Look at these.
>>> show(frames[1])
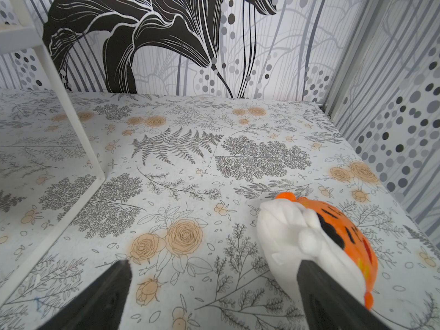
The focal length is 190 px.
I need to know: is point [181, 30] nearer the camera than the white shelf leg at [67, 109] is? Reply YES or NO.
NO.
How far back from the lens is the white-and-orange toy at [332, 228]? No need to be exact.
Its depth is about 14cm.
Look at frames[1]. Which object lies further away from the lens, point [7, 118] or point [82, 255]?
point [7, 118]
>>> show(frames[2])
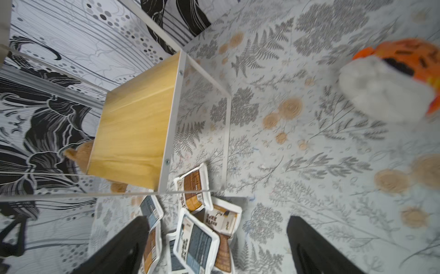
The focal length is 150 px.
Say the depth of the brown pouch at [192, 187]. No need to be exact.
The brown pouch at [192, 187] sits about 34cm away.
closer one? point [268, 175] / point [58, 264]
Closer: point [268, 175]
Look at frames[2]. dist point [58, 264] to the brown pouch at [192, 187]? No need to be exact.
My estimate is 73cm.
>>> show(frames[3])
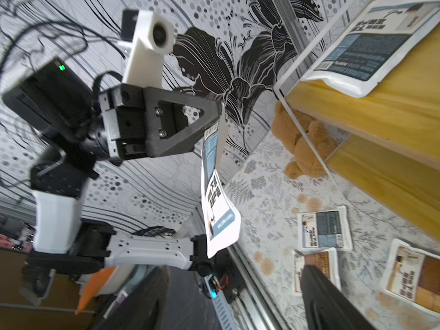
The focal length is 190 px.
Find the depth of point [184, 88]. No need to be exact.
About 68cm.
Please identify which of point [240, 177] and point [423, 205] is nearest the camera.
Point [423, 205], I think.
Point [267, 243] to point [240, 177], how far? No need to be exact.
About 29cm.
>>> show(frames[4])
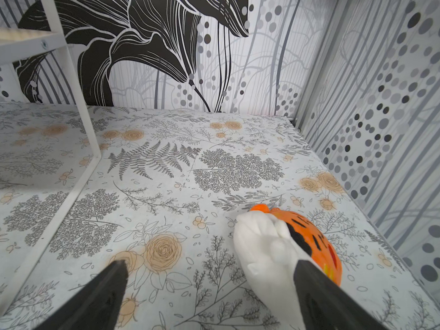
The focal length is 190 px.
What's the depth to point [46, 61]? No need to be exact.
Depth: 38cm.
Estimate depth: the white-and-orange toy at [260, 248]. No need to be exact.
Its depth is about 15cm.
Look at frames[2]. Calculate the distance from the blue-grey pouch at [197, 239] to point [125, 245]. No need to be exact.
Roughly 27cm.
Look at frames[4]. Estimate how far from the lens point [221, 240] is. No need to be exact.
About 21cm from the camera.
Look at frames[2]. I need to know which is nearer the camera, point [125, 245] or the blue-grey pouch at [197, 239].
Point [125, 245], by the look of it.
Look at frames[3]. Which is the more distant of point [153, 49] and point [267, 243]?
point [267, 243]
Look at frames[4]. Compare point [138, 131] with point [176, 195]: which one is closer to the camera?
Point [176, 195], I think.
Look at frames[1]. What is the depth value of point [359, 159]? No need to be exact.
Depth: 31cm.
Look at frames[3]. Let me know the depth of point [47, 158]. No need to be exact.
About 27cm from the camera.
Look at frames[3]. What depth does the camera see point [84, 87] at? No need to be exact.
I'd say 23cm.
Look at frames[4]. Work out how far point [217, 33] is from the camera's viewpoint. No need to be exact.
It's about 39cm away.
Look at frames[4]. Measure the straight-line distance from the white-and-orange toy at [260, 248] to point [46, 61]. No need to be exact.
That's roughly 54cm.
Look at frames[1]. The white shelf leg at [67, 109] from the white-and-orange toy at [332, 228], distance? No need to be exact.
Close to 26cm.
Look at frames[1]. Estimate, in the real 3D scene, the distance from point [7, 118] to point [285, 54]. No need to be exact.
Roughly 58cm.
